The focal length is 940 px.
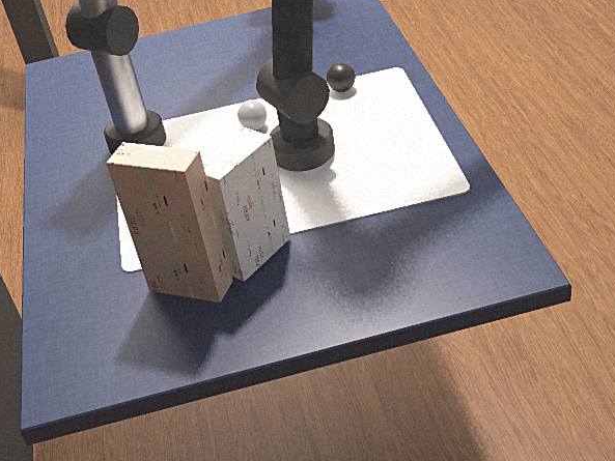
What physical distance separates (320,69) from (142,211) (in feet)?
1.705

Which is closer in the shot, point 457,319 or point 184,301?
point 457,319

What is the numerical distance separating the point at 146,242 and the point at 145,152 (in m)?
0.115

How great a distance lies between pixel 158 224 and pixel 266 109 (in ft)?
1.170

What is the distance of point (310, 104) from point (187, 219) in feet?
0.899

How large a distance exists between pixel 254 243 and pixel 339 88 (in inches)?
14.46

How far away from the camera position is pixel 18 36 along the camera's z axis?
2541mm

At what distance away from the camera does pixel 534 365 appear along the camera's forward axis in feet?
5.795

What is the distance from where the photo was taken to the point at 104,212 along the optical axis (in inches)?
48.82

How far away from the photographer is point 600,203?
2086mm

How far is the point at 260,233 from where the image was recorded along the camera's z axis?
42.97 inches

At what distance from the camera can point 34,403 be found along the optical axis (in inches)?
39.37

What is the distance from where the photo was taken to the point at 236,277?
3.609 ft

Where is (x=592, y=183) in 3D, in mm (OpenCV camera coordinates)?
(649, -106, 2141)

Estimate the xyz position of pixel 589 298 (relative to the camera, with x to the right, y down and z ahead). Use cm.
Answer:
(56.2, 13.6, 187.5)

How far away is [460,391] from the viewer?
5.719ft

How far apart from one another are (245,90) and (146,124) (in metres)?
0.183

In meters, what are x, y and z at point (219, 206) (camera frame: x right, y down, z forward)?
(-0.097, -0.026, 1.031)

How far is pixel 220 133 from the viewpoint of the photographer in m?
1.342
